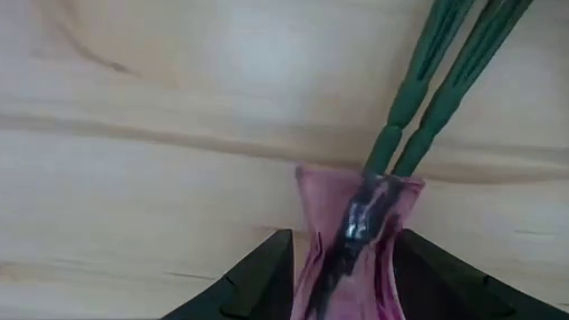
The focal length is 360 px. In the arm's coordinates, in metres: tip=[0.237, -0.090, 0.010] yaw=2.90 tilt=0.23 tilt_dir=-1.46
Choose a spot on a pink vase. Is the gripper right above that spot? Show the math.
Pink vase: pixel (351, 278)
Going straight down, the gripper lands at: (345, 241)
Gap right in the picture ≈ 0.002 m
Gap up in the picture ≈ -0.013 m
Picture right, in the arm's axes = (cos(yaw), sin(yaw)) = (cos(2.90), sin(2.90)) = (-0.971, 0.239)
Picture up, in the arm's axes = (-sin(yaw), cos(yaw)) = (-0.239, -0.971)
Move = gap right · picture right + gap up · picture up = 0.002 · (-0.971, 0.239) + (-0.013) · (-0.239, -0.971) = (0.001, 0.013) m
New position = tip + move = (0.237, -0.090) + (0.001, 0.013) = (0.238, -0.077) m
Length of the move = √(0.001² + 0.013²) = 0.013 m
Lined up (within 0.02 m)? 0.013 < 0.02, so yes
